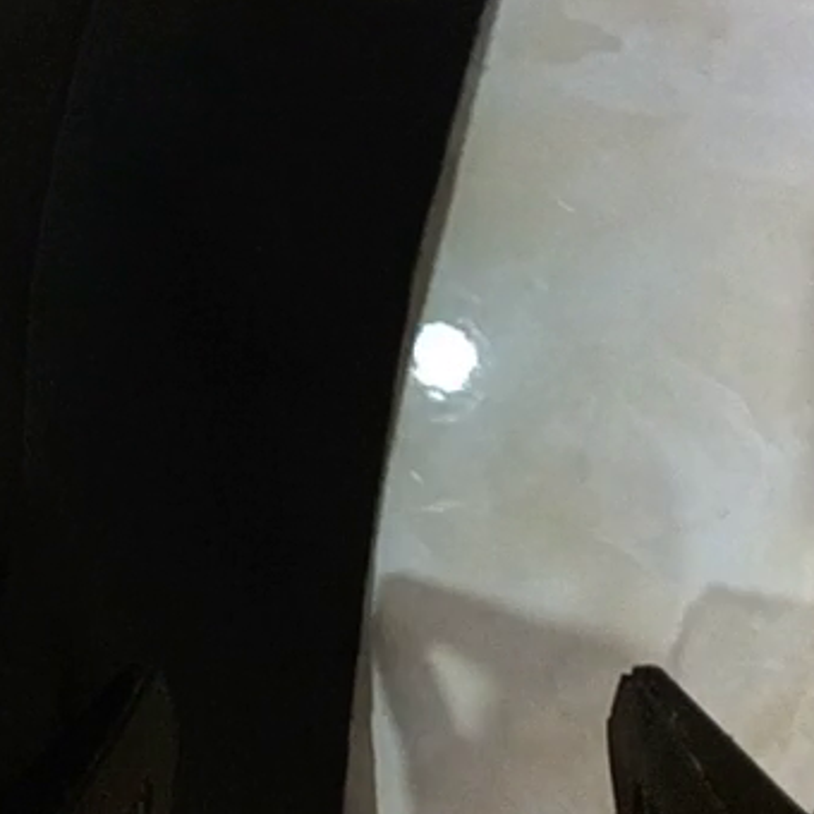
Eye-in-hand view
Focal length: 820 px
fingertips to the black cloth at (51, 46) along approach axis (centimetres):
11
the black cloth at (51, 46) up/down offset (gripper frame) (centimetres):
up by 7
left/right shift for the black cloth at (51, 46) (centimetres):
left by 8
